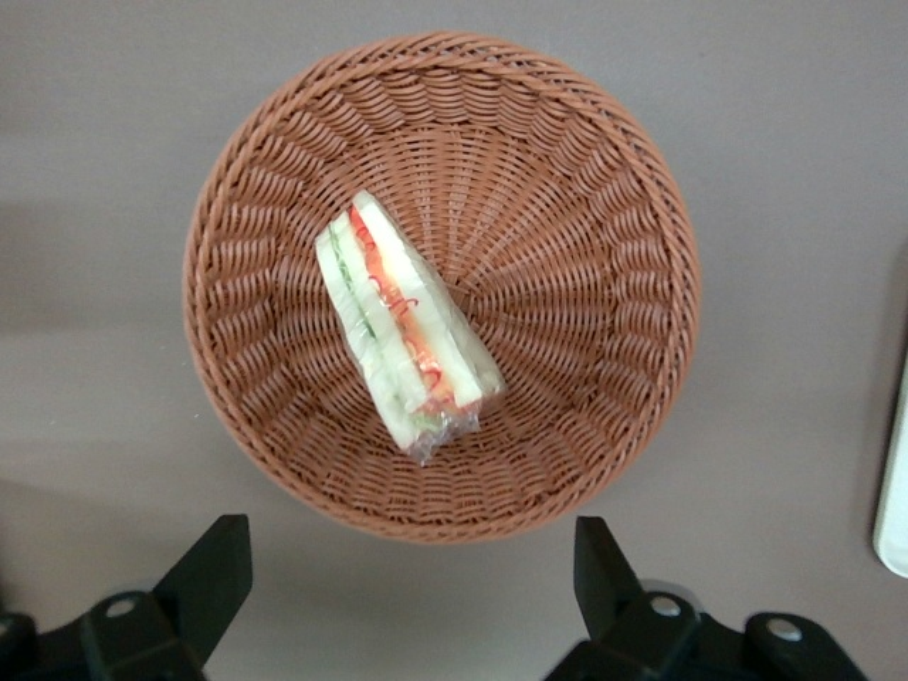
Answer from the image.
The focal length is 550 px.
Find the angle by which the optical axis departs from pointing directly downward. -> 14 degrees
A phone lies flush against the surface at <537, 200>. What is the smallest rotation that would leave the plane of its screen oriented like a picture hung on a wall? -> 85 degrees
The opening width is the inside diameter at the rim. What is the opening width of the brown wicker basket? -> 27 centimeters
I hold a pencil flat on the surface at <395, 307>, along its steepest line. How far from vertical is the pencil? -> 47 degrees
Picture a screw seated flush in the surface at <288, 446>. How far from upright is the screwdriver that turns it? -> 60 degrees
